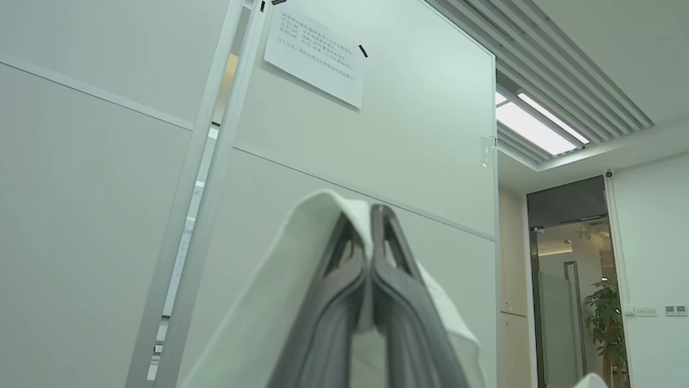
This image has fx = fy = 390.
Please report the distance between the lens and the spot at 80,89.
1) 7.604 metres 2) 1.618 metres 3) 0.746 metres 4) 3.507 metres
3)
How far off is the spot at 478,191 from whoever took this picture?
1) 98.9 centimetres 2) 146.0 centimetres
2)
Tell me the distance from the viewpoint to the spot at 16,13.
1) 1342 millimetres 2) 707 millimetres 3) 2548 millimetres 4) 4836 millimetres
2)
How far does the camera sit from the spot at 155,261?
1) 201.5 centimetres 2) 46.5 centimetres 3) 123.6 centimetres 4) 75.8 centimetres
4)
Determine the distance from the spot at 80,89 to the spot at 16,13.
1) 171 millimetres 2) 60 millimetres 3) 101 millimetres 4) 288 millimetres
1)
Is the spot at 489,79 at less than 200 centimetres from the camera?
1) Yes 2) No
1)
